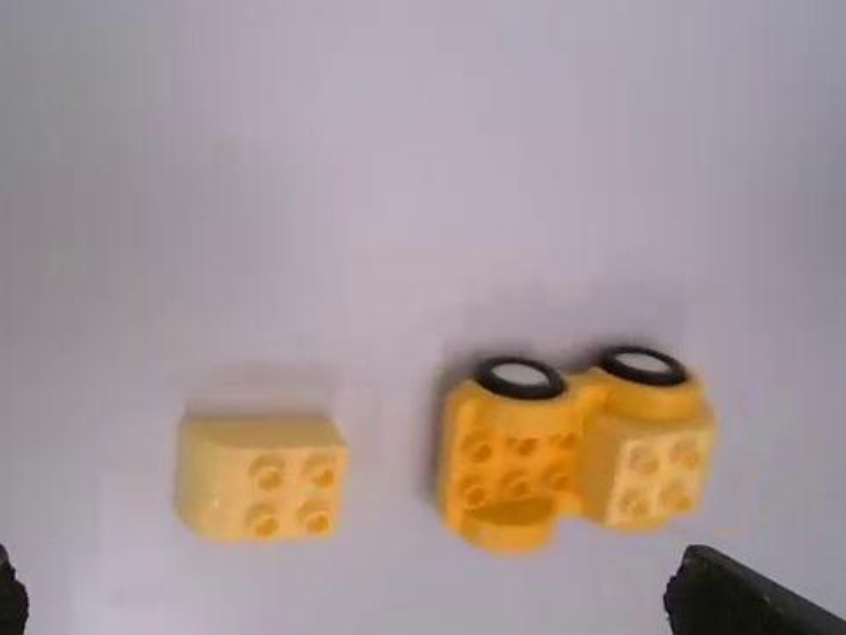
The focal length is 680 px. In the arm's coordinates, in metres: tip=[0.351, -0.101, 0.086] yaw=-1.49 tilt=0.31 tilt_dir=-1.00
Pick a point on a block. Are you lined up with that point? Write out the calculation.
Block: at (260, 479)
Going straight down, the gripper lands at: (233, 340)
Offset right in the image ≈ 0.003 m
Offset up in the image ≈ -0.036 m
Image right, in the arm's axes = (cos(yaw), sin(yaw)) = (cos(-1.49), sin(-1.49)) = (0.081, -0.997)
Image up, in the arm's axes = (-sin(yaw), cos(yaw)) = (0.997, 0.081)
Move = offset right × image right + offset up × image up = 0.003 × (0.081, -0.997) + (-0.036) × (0.997, 0.081) = (-0.036, -0.006) m
Target = tip + move = (0.351, -0.101) + (-0.036, -0.006) = (0.315, -0.107) m
Distance to move = √((-0.036)² + (-0.006)²) = 0.036 m
Lined up (within 0.02 m)? 0.036 ≥ 0.02, so no
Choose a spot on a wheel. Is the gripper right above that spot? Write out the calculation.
Wheel: at (510, 376)
Going straight down, the gripper lands at: (233, 340)
Offset right in the image ≈ 0.084 m
Offset up in the image ≈ -0.016 m
Image right, in the arm's axes = (cos(yaw), sin(yaw)) = (cos(-1.49), sin(-1.49)) = (0.081, -0.997)
Image up, in the arm's axes = (-sin(yaw), cos(yaw)) = (0.997, 0.081)
Move = offset right × image right + offset up × image up = 0.084 × (0.081, -0.997) + (-0.016) × (0.997, 0.081) = (-0.009, -0.085) m
Target = tip + move = (0.351, -0.101) + (-0.009, -0.085) = (0.342, -0.186) m
Distance to move = √((-0.009)² + (-0.085)²) = 0.085 m
Lined up (within 0.02 m)? 0.085 ≥ 0.02, so no
